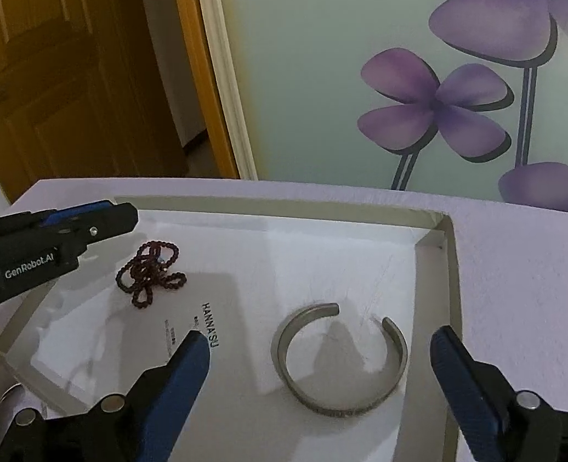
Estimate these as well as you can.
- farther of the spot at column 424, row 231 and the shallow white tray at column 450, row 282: The spot at column 424, row 231
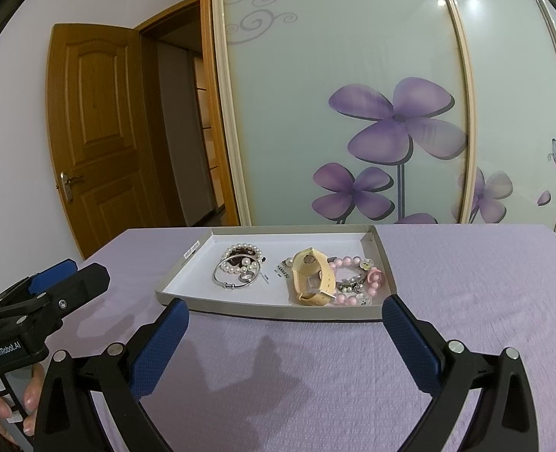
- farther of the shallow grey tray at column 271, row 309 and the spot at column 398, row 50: The spot at column 398, row 50
